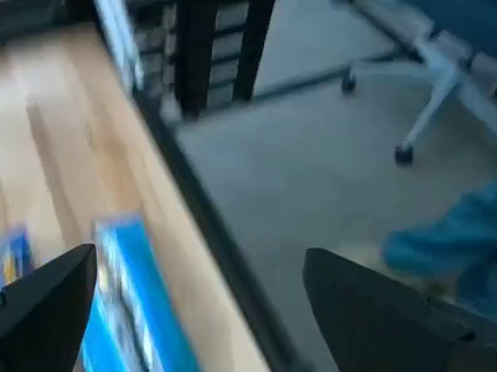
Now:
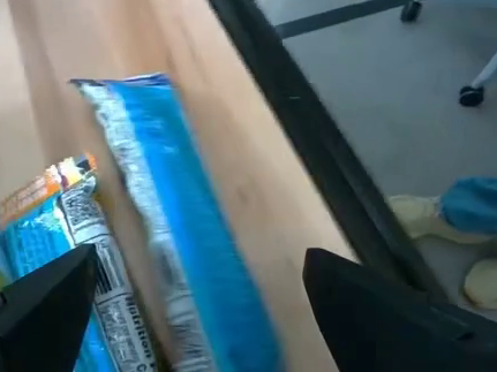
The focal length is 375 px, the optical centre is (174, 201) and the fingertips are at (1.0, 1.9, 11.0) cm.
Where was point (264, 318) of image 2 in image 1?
[191, 352]
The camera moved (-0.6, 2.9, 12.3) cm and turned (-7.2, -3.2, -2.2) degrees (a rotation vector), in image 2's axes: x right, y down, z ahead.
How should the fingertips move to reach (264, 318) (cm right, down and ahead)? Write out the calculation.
Match in image 1: (191, 352)
Lens distortion: small
With the camera's turn undone = (191, 352) rotated by (7.2, 3.2, 2.2) degrees = (206, 301)
Shift in x = 206 - 264 = -58 px
Pixels from centre = 206 - 174 = 32 px
Depth = (focal length * move right - pixels from centre * move ahead) / shift = (375 * (-0.6) - 32 * 12.3) / (-58) = (-225 - 393.6) / (-58) = -618.6 / (-58) = 10.7 cm
Right of the camera = (x - centre x) * depth / focal length = (264 - 174) * 10.7 / 375 = 2.6 cm
Down from the camera = (y - centre y) * depth / focal length = (318 - 201) * 10.7 / 375 = 3.3 cm
Offset = (right, down, depth) - fingertips = (2.6, 3.3, 10.7) - (1.0, 1.9, 11.0) = (1.6, 1.4, -0.3) cm
Between the fingers? maybe
